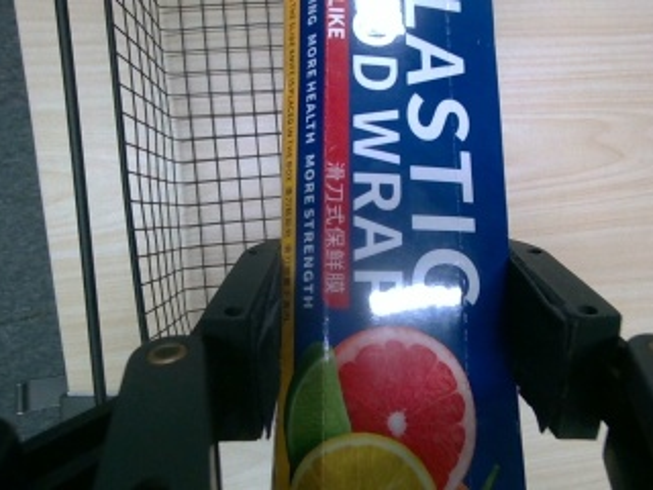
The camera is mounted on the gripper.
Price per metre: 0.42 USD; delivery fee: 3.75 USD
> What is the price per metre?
0.42 USD per metre
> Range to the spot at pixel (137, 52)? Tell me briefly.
Looks like 0.260 m.
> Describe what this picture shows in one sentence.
A black gripper holds a blue box of plastic food wrap with fruit printed on it, above a light wooden surface with a black wire basket.
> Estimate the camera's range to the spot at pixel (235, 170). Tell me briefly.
Approximately 0.273 m.
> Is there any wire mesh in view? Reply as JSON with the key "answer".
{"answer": "yes"}
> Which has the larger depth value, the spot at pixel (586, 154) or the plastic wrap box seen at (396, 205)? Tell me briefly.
I'd go with the spot at pixel (586, 154).
